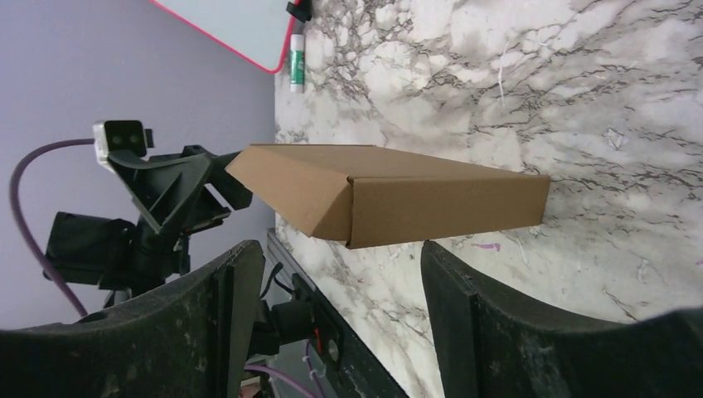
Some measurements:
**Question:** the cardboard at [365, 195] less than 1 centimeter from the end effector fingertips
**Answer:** Nope.

